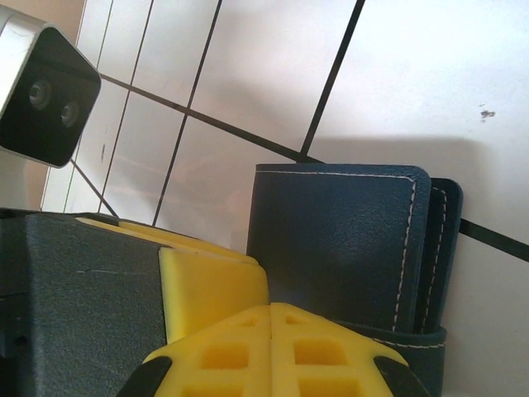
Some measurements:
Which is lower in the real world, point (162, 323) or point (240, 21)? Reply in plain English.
It's point (240, 21).
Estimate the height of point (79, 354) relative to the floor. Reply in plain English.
It's 7.9 cm up.
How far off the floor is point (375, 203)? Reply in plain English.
Its height is 1.8 cm.
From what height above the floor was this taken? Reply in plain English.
The camera is at 10.7 cm.
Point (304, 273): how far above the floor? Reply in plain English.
It's 1.6 cm up.
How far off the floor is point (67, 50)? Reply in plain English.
Its height is 7.9 cm.
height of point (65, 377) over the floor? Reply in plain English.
It's 8.1 cm up.
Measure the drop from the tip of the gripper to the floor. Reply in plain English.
I'd estimate 3.6 cm.
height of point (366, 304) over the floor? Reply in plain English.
Its height is 1.8 cm.
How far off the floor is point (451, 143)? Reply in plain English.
Its height is 0.0 cm.
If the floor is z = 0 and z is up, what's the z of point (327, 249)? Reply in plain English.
It's 1.7 cm up.
